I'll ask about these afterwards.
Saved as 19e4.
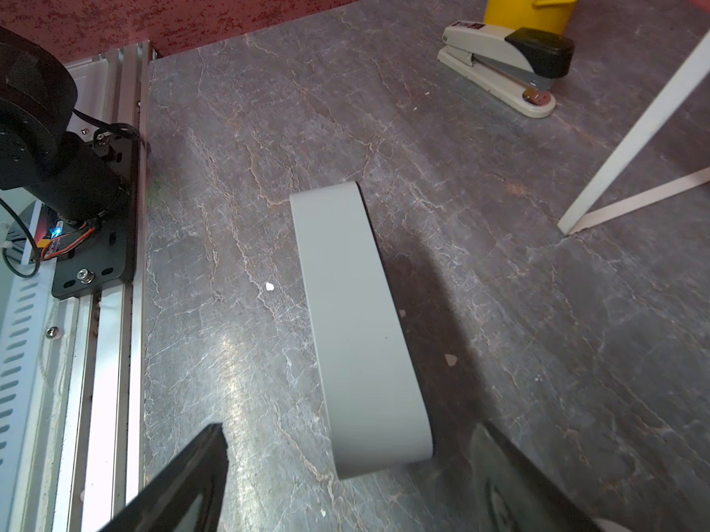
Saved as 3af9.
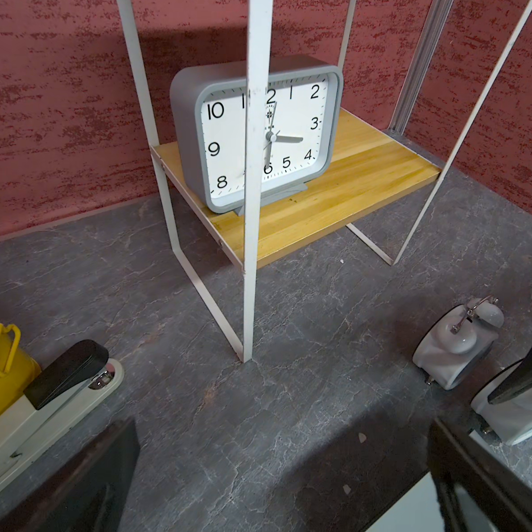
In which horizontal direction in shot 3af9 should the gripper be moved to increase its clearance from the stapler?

right

